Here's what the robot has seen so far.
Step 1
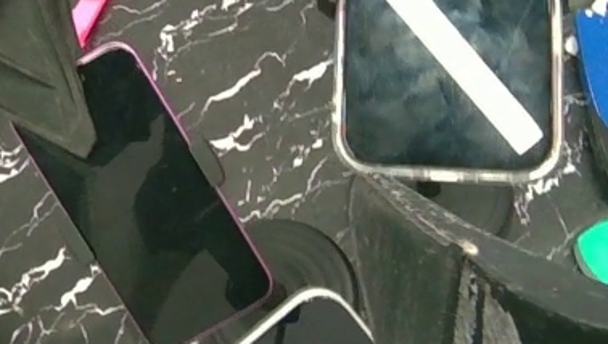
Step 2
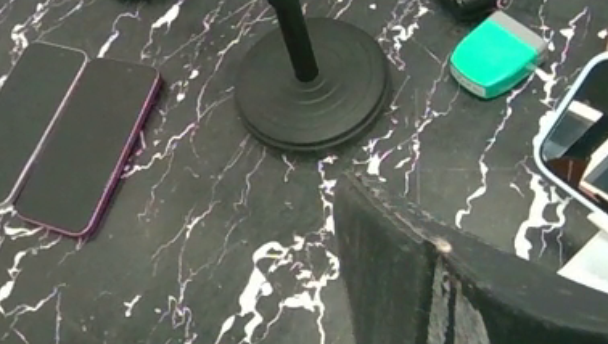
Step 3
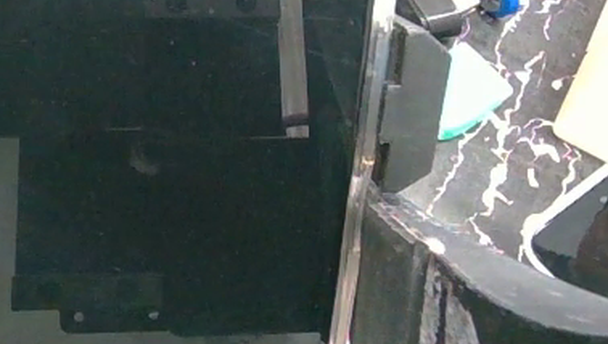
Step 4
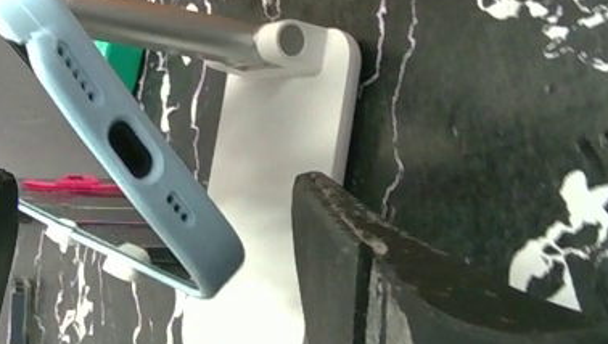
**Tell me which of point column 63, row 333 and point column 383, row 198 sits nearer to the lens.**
point column 383, row 198

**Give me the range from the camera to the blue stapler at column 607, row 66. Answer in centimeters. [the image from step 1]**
52.8

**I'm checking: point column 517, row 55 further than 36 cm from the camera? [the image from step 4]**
Nope

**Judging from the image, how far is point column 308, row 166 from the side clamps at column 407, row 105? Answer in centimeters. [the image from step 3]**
2.0

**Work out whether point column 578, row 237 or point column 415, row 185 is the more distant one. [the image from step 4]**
point column 415, row 185

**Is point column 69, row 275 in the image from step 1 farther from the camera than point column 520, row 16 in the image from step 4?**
Yep

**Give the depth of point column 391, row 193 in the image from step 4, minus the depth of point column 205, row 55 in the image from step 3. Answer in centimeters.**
8.5

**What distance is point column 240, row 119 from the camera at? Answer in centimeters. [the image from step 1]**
58.5

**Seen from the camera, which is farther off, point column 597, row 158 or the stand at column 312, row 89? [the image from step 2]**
stand at column 312, row 89

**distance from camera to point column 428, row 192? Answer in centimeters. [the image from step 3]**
42.5

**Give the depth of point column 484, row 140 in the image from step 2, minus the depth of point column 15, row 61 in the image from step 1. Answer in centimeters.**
17.4

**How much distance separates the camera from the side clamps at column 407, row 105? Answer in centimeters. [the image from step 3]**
12.1

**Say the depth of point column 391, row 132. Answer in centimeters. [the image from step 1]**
24.9

